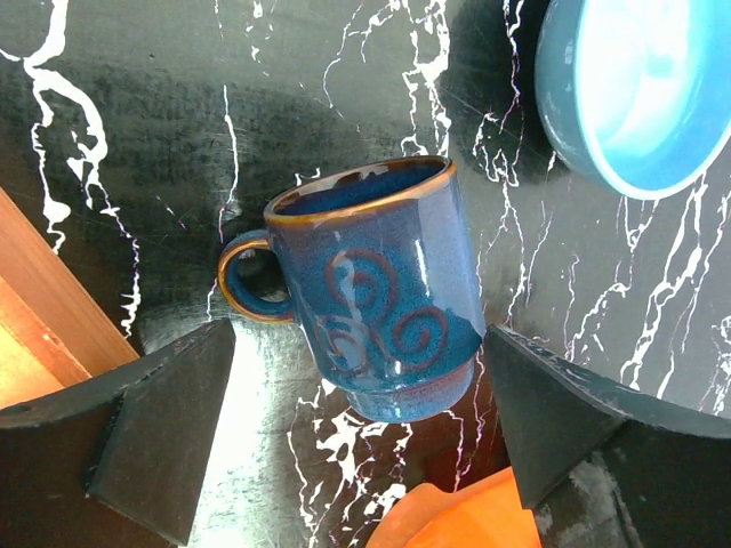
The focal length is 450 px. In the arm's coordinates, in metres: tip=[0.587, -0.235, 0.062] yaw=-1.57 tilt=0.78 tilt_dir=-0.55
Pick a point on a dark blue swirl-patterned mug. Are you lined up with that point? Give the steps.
Dark blue swirl-patterned mug: at (371, 303)
Going straight down, the gripper lands at: (361, 335)
Gap right in the picture ≈ -0.007 m, after correcting for the viewing angle (in raw pixels, the point is right of the landing spot)
Gap up in the picture ≈ 0.018 m
Picture right, in the arm's axes = (cos(yaw), sin(yaw)) = (cos(-1.57), sin(-1.57)) = (0.001, -1.000)
Picture up, in the arm's axes = (-sin(yaw), cos(yaw)) = (1.000, 0.001)
Move = gap right × picture right + gap up × picture up = -0.007 × (0.001, -1.000) + 0.018 × (1.000, 0.001) = (0.018, 0.007) m
Goal = tip + move = (0.587, -0.235) + (0.018, 0.007) = (0.605, -0.228) m
Length of the move = √(0.018² + 0.007²) = 0.019 m
Lined up (within 0.02 m)? 0.019 < 0.02, so yes
